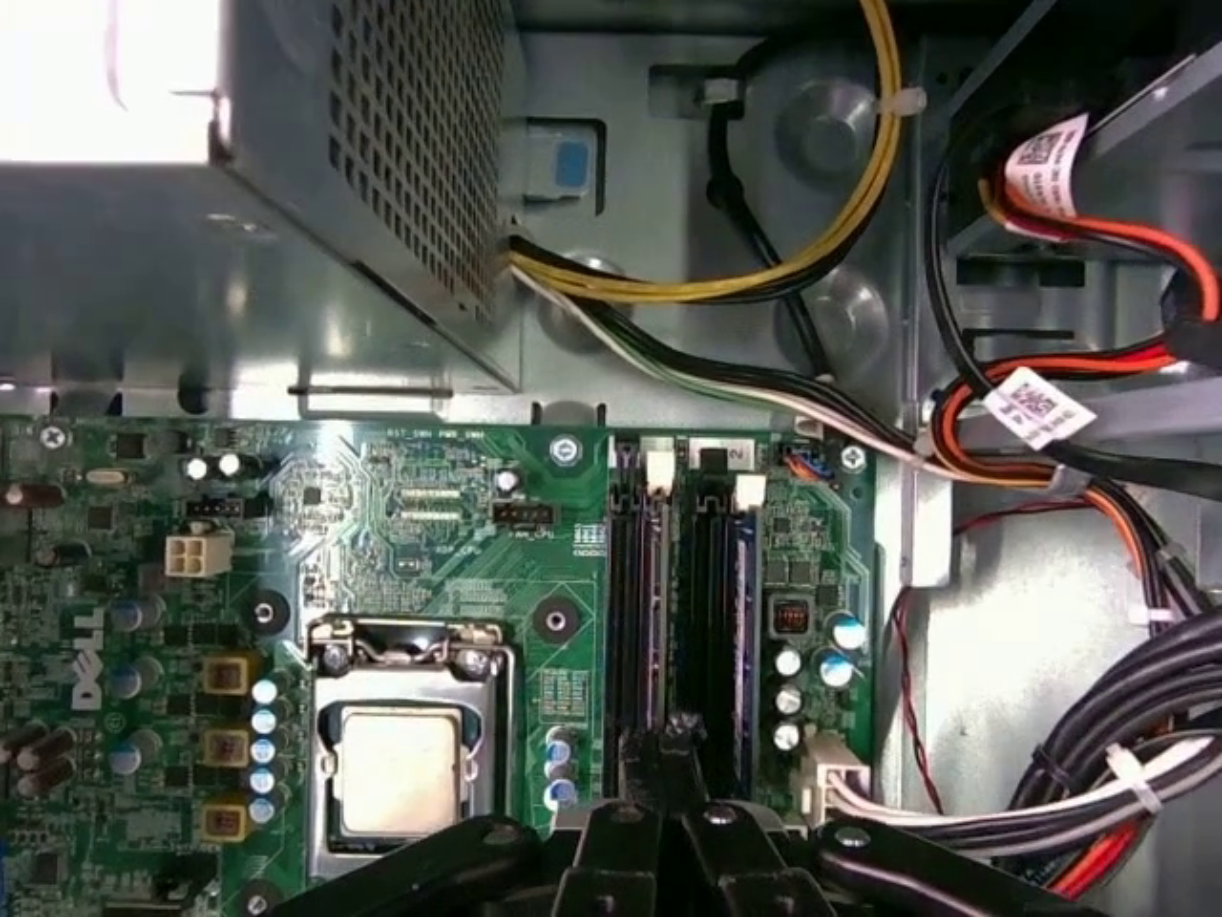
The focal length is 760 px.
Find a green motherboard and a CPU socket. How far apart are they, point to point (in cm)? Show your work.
Green motherboard: at (298, 648), depth ≈ 19.2 cm
CPU socket: at (413, 696), depth ≈ 18.7 cm
Difference across the image ≈ 3.2 cm
Depth difference = 19.2 − 18.7 = 0.5 cm
Total distance = √(difference across the image² + depth difference²) = √(3.2² + 0.5²) = 3.2 cm
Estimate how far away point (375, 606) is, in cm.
19.2
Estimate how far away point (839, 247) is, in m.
0.157
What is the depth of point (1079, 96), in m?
0.129
